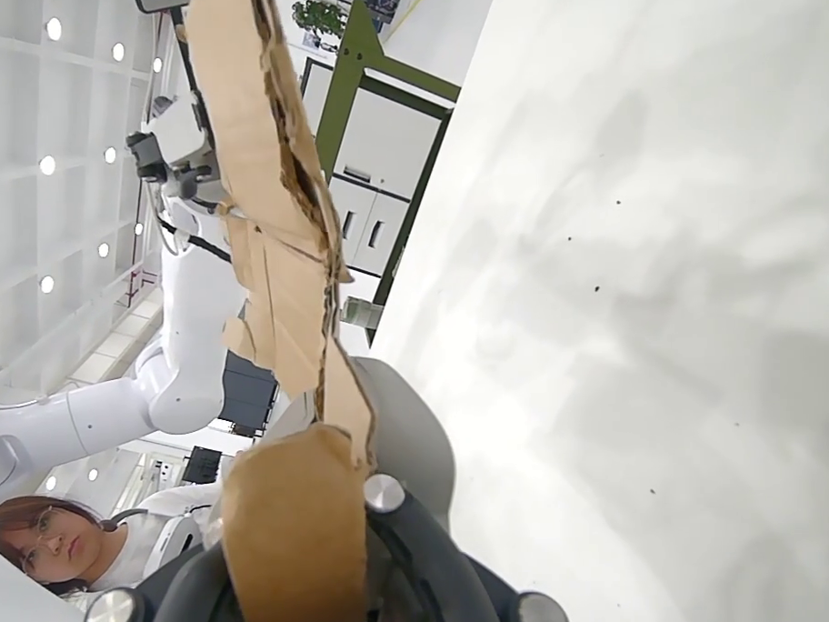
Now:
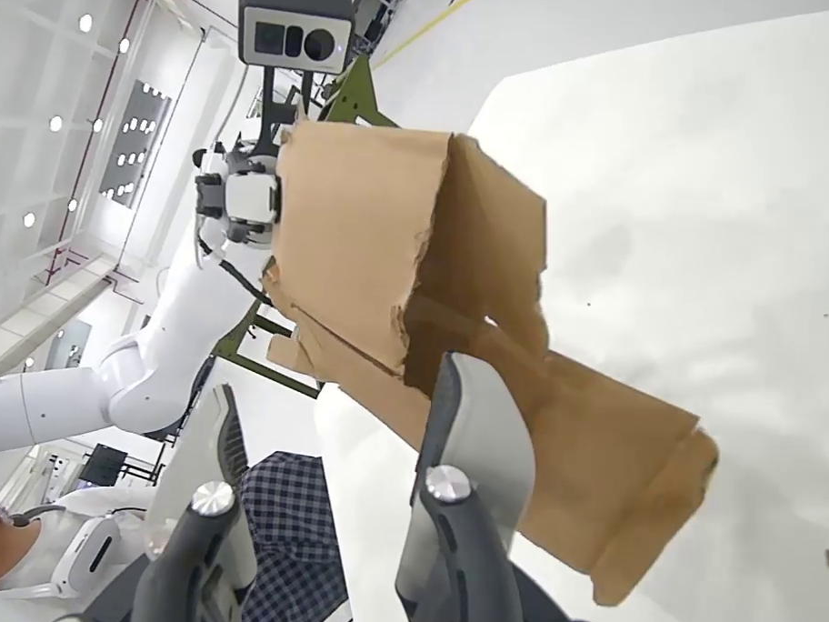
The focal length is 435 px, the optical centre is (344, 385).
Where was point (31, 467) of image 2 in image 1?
[141, 475]
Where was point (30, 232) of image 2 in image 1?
[106, 261]
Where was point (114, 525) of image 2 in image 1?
[193, 522]
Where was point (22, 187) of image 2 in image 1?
[93, 221]
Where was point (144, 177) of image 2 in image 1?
hidden
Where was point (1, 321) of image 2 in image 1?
[97, 346]
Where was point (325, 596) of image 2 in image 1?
hidden
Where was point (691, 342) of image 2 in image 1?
[748, 216]
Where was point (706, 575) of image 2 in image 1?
[794, 534]
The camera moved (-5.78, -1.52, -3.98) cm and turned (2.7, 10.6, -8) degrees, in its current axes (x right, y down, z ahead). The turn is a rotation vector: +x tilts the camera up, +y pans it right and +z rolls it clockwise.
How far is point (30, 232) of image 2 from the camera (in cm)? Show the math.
Same point in image 1: (106, 261)
Lens distortion: too large to triangulate
Depth by eye ≈ 543.3 cm
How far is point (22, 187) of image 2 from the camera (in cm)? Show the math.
Same point in image 1: (93, 221)
Lens distortion: too large to triangulate
Depth by eye ≈ 500.0 cm
